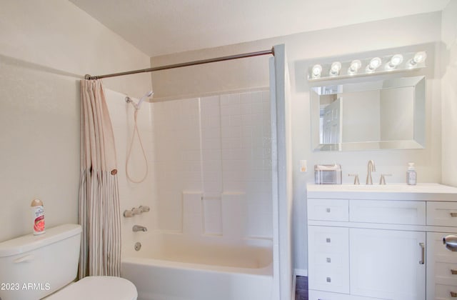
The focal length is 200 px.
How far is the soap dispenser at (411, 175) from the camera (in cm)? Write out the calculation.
Edge pixels: (411, 162), (411, 185)
True size ≈ 20.4 cm
Size in the image = 185 - 162 = 23 px
Depth = focal length · true size / size in the image = 200 · 20.4 / 23 = 177.4 cm
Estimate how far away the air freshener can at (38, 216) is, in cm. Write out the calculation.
Edge pixels: (36, 198), (40, 234)
True size ≈ 20.5 cm
Size in the image = √((40 - 36)² + (234 - 198)²) = 36 px
Depth = focal length · true size / size in the image = 200 · 20.5 / 36 = 113.9 cm
